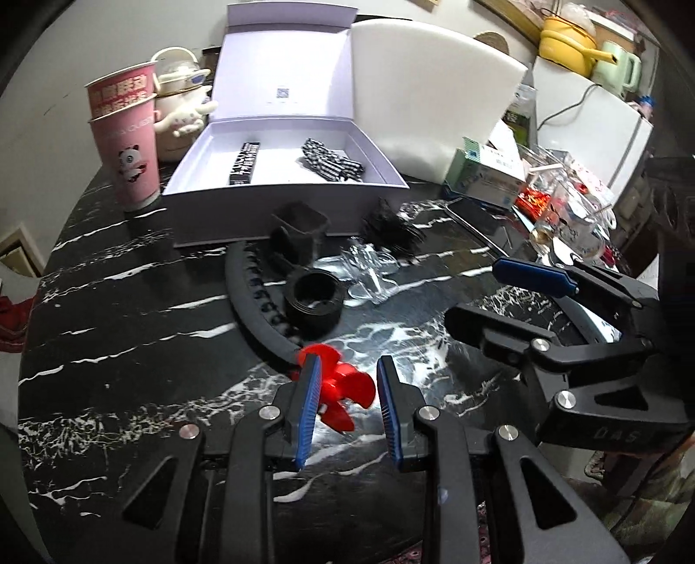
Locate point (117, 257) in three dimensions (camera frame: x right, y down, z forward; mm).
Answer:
(-233, -37, 196)

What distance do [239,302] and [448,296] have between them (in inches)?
7.03

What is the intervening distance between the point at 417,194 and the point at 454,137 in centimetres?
11.3

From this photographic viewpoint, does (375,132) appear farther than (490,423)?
Yes

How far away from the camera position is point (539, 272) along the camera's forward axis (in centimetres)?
13.7

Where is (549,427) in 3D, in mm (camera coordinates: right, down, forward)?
(70, 46, 63)

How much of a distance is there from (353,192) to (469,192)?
0.229 metres

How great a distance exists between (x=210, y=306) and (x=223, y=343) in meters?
0.035

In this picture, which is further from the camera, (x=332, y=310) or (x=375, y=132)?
(x=375, y=132)

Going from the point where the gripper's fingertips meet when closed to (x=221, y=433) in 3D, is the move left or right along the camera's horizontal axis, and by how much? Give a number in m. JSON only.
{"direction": "left", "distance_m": 0.040}

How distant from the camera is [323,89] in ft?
1.085

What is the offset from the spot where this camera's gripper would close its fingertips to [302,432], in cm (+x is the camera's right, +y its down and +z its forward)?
(-1.4, 0.9, -5.6)

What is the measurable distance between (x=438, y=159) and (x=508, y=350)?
0.353m

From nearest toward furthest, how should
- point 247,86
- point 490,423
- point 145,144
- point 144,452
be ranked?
point 144,452
point 490,423
point 145,144
point 247,86

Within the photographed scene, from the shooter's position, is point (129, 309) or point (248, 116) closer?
point (129, 309)

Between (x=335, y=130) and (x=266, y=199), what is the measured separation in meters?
0.243

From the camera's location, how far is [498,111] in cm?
27.0

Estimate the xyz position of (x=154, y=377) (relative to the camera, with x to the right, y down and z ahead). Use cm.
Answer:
(-13.2, 5.8, 14.2)

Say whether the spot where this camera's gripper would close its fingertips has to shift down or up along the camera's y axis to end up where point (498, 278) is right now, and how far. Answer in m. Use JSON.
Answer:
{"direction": "up", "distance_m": 0.045}

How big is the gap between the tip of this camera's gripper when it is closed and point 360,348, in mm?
58

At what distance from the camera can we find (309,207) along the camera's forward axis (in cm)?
22.5

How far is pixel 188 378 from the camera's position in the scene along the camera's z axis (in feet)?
0.487

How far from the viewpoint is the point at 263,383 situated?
15.9 cm

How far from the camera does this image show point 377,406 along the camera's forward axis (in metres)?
0.162

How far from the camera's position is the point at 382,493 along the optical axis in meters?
0.126

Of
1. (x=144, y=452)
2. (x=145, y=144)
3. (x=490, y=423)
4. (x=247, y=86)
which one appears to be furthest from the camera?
(x=247, y=86)

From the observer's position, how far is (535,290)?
0.470 ft
